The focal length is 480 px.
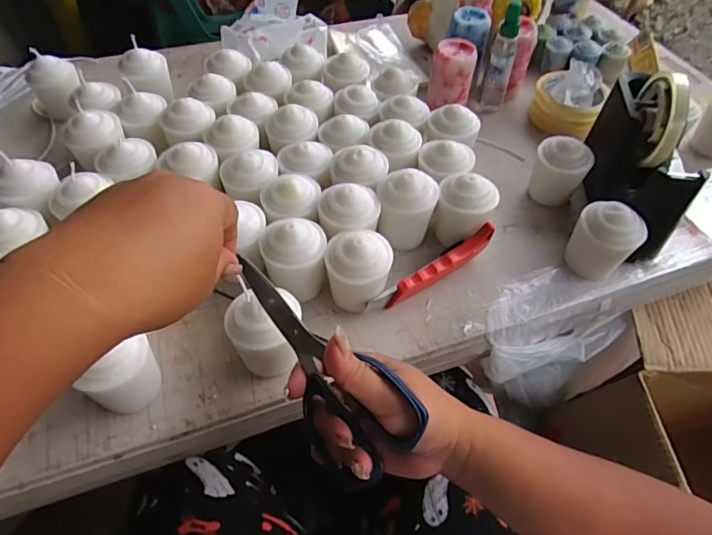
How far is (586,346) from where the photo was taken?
1.771 feet

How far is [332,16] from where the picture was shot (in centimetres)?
145.2

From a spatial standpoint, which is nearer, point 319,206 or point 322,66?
point 319,206

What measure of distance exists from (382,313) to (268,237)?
125mm

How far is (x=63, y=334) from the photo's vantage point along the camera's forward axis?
0.171 m

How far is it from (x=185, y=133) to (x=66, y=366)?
395 millimetres

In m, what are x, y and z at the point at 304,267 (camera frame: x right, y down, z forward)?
(-0.043, 0.000, 0.401)

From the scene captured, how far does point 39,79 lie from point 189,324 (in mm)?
380

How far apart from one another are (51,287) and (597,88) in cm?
62.9

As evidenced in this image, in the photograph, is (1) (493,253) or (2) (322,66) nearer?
(1) (493,253)

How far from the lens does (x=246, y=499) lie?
51.0 cm

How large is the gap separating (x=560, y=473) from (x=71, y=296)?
287mm

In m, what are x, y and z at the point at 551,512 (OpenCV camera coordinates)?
(0.120, 0.151, 0.293)

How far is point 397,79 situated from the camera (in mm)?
569

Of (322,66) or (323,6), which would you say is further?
(323,6)

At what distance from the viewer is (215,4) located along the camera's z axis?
132.9 cm

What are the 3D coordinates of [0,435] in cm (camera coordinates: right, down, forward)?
(-12.2, 5.8, 16.3)

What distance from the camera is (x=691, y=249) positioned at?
0.490 m

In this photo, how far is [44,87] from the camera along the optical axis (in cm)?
56.7

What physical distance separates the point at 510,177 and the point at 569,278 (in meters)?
0.152

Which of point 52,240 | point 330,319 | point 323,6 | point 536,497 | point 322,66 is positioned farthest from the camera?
point 323,6

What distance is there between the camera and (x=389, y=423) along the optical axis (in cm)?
29.3

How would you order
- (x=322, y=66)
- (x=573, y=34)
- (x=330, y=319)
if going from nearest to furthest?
1. (x=330, y=319)
2. (x=322, y=66)
3. (x=573, y=34)
